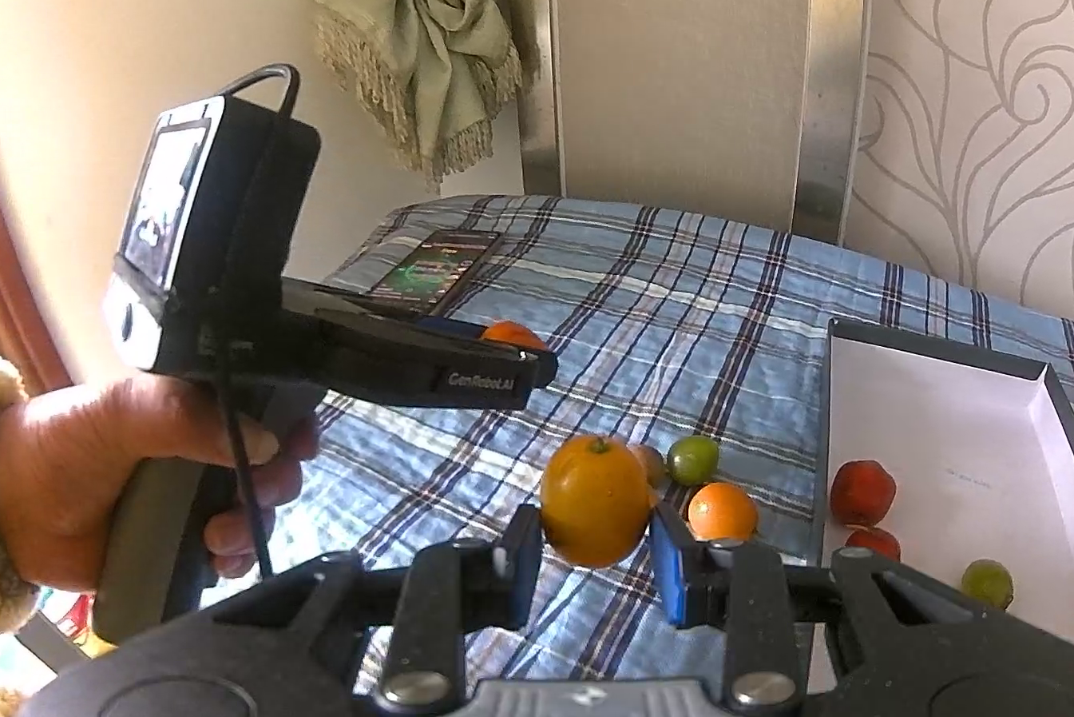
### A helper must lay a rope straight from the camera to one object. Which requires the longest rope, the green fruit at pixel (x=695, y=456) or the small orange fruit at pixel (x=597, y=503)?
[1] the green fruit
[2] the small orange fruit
1

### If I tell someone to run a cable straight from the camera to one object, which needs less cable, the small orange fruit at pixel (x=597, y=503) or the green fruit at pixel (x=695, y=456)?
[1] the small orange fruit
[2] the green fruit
1

